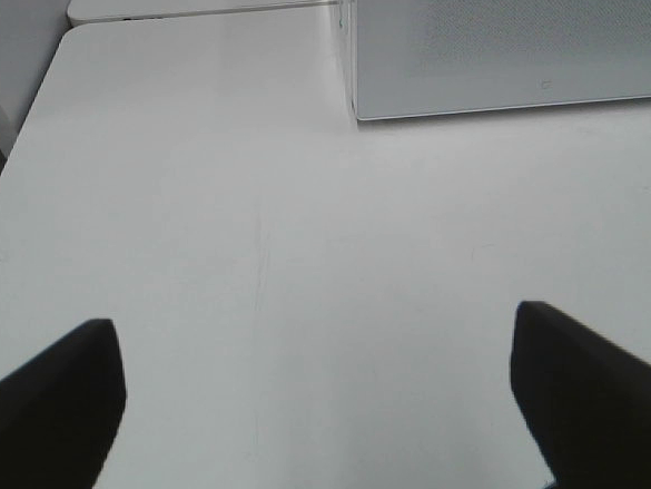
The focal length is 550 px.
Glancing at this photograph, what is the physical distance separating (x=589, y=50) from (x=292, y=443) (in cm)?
40.5

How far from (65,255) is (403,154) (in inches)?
12.03

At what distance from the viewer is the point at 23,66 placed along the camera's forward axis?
592mm

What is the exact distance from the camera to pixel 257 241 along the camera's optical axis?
45.3 centimetres

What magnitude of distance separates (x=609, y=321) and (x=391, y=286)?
0.497 ft

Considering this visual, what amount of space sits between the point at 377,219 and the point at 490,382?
15.7cm

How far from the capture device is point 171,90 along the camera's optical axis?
1.933 feet

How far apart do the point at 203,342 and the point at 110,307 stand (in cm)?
8.2

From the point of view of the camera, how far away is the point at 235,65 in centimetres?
61.3

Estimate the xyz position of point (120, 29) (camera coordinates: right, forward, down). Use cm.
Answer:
(-25.5, 67.5, -26.8)

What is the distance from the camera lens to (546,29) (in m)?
0.46

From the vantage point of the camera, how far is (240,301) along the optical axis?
418mm

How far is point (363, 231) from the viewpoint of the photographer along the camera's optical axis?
0.45 m

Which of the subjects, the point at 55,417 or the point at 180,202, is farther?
the point at 180,202

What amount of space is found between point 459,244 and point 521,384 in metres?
0.33

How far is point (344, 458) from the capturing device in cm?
34.4

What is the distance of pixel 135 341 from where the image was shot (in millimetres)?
401

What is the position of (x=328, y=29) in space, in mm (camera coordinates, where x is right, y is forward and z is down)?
(4, 647, -257)

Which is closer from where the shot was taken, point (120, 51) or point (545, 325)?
point (545, 325)

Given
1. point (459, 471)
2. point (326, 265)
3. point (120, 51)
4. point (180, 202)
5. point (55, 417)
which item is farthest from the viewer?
point (120, 51)

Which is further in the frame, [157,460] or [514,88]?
[514,88]

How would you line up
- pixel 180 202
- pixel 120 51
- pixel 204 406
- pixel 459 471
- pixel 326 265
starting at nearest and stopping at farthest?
1. pixel 459 471
2. pixel 204 406
3. pixel 326 265
4. pixel 180 202
5. pixel 120 51

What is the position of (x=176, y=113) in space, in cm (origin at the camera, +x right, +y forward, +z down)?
(-15.5, 56.5, -13.7)
